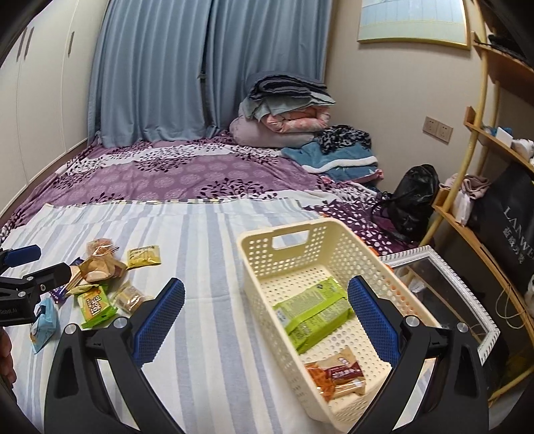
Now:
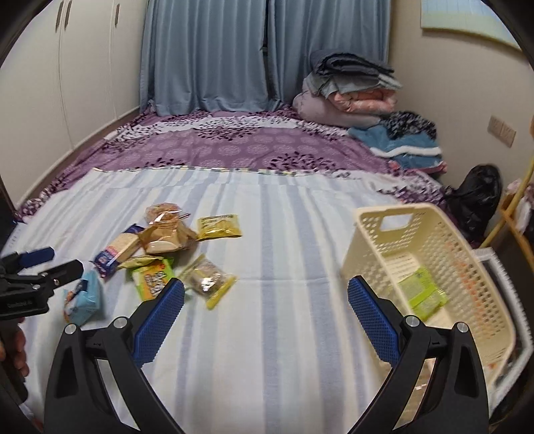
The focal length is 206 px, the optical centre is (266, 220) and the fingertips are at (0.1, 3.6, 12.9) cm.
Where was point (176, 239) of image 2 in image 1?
[107, 269]
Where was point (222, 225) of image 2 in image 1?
[145, 255]
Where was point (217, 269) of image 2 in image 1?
[138, 292]
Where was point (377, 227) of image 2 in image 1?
[269, 246]
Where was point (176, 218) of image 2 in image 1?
[108, 251]
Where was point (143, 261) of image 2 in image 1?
[84, 288]
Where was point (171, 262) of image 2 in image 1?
[105, 288]
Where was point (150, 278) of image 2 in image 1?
[90, 301]
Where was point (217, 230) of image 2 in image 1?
[141, 259]
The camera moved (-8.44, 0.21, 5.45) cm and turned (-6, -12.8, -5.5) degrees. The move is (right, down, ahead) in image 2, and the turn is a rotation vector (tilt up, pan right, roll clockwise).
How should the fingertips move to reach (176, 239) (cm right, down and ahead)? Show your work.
Match in image 1: (107, 269)
Lens distortion: too large to triangulate
Depth ≈ 27.7 cm
Right of the camera ≈ -13.0 cm
Down from the camera ≈ 2.9 cm
From the fingertips = (right, down, depth) − fingertips = (-13.0, 2.9, 27.7) − (0.1, 3.6, 12.9) = (-13.1, -0.7, 14.8) cm
Between the fingers? no
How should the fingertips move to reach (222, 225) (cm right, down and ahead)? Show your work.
Match in image 1: (145, 255)
Lens distortion: too large to triangulate
Depth ≈ 35.1 cm
Right of the camera = (x − centre x) × depth / focal length = (222 − 266) × 35.1 / 206 = -7.5 cm
Down from the camera = (y − centre y) × depth / focal length = (225 − 220) × 35.1 / 206 = 0.9 cm
From the fingertips = (right, down, depth) − fingertips = (-7.5, 0.9, 35.1) − (0.1, 3.6, 12.9) = (-7.6, -2.7, 22.2) cm
Between the fingers? no
